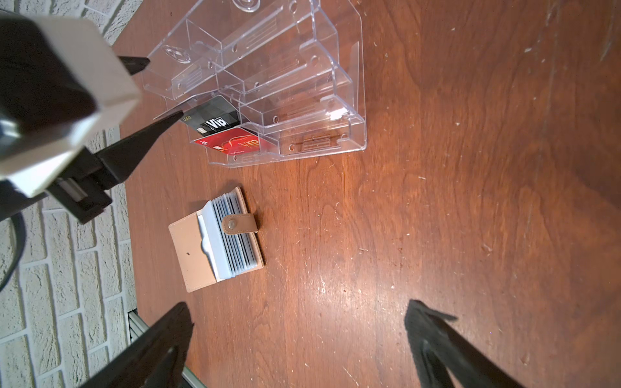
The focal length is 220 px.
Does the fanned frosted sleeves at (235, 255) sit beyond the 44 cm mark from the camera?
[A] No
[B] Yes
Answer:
A
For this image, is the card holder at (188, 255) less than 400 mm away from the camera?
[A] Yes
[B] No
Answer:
A
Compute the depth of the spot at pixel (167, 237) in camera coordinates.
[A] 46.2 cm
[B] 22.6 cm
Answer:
A
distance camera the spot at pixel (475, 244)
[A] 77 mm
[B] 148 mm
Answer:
B
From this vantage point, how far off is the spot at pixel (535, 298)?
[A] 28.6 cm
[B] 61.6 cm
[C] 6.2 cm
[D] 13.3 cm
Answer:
D
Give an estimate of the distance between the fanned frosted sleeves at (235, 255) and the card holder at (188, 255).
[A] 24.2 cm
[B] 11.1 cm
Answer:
B
